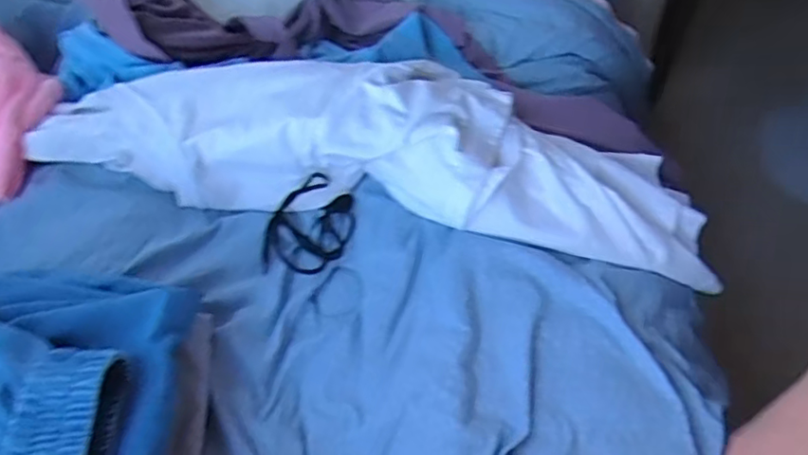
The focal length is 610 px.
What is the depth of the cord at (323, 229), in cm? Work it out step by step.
Edge pixels: (314, 172), (313, 274)
Actual size ≈ 9.8 cm
Size in the image = sqrt((314 - 313)^2 + (274 - 172)^2) = 102 px
Distance from the camera = focal length * actual size / size in the image = 610 * 9.8 / 102 = 58.6 cm
